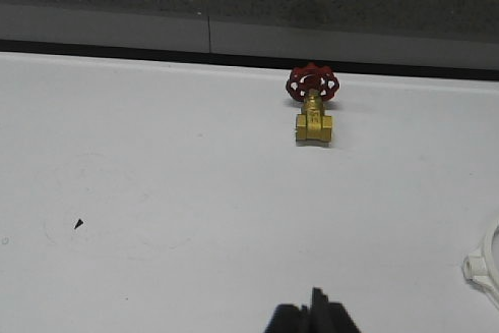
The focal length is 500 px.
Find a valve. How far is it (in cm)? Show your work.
Pixel: (312, 84)
Endpoints: (308, 138), (313, 64)
Size in the image = sqrt((313 - 308)**2 + (138 - 64)**2) = 74 px
True size ~ 7.4 cm
Depth = focal length * true size / size in the image = 500 * 7.4 / 74 = 50.0 cm
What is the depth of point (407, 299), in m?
0.373
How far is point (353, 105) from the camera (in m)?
0.522
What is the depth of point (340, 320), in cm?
11.2
